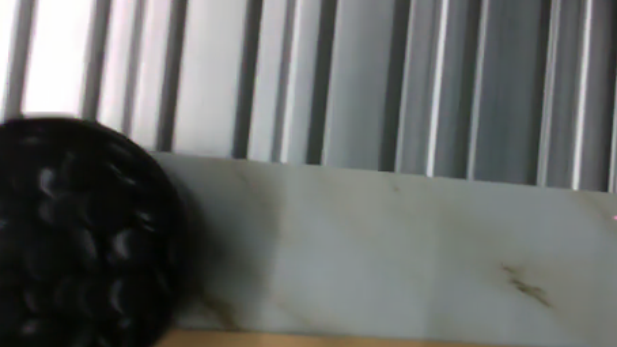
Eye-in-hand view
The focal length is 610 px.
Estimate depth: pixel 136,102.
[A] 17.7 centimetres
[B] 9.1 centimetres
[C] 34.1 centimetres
C
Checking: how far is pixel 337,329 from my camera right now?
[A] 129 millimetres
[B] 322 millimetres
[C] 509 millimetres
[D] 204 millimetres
B
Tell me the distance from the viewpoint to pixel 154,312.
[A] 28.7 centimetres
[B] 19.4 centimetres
A
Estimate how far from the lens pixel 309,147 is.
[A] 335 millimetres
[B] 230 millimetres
A
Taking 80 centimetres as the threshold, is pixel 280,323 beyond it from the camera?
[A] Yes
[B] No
B
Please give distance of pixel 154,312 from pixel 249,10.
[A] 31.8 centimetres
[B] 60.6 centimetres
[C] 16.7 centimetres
C
